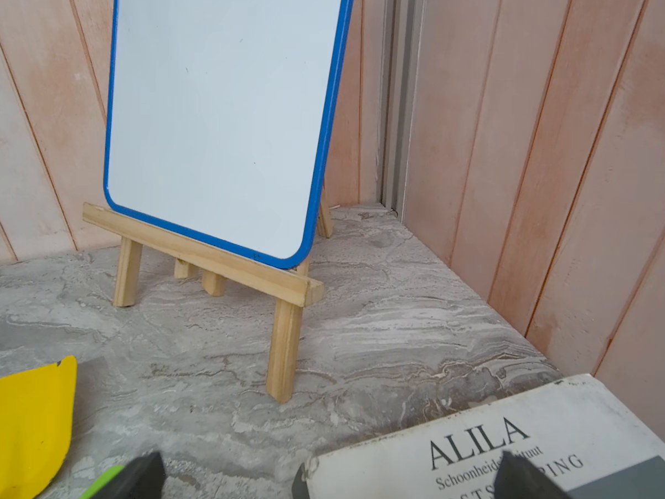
Distance from camera: which is greater, the spot at pixel (98, 339) or the spot at pixel (270, 42)?
A. the spot at pixel (270, 42) B. the spot at pixel (98, 339)
-> B. the spot at pixel (98, 339)
how far away is the spot at pixel (504, 34) from the camera in this shot
A. 13 inches B. 5 inches C. 8 inches D. 21 inches
-> A. 13 inches
Is the spot at pixel (608, 108) nearer than 4 inches to the camera or not?
A. No B. Yes
-> A. No
How far does the spot at pixel (242, 262) lie from the point of view of this shot?
A. 15 inches B. 9 inches
-> B. 9 inches
Can you tell how far the spot at pixel (92, 260) is from the camera?
A. 59 inches B. 31 inches C. 113 inches D. 16 inches
-> D. 16 inches
The spot at pixel (608, 108) to the spot at pixel (98, 339), how far?
A. 9 inches B. 17 inches
-> B. 17 inches
